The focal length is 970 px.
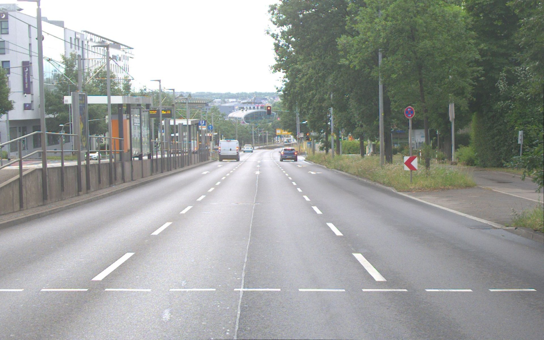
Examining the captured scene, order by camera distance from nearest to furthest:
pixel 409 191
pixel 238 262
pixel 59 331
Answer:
pixel 59 331
pixel 238 262
pixel 409 191

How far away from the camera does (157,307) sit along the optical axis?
9.55 m

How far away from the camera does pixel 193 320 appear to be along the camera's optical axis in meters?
8.86

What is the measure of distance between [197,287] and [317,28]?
35.4 m

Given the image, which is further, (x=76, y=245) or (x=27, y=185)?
(x=27, y=185)

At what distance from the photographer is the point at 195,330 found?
8354mm

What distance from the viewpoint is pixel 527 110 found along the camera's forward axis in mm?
47055

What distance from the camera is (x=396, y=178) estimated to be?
36.8 m

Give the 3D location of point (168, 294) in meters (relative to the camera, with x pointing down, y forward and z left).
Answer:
(1.34, 10.27, 1.08)

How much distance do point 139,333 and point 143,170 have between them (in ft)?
113

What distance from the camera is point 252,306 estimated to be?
9582 millimetres

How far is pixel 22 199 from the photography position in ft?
71.1

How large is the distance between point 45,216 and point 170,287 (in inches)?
434

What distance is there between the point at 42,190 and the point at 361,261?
481 inches

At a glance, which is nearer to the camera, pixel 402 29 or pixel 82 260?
pixel 82 260

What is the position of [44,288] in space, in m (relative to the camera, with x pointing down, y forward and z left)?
(1.35, 10.87, 2.52)

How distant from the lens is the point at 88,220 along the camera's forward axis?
814 inches

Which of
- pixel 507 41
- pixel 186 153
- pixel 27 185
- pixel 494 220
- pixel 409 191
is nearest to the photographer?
pixel 494 220

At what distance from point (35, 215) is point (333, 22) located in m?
25.9

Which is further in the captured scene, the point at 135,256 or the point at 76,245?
the point at 76,245

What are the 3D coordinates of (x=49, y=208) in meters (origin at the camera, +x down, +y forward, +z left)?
(0.99, 22.95, 5.22)

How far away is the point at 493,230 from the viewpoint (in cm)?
1861

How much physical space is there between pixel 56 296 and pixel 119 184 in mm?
25522
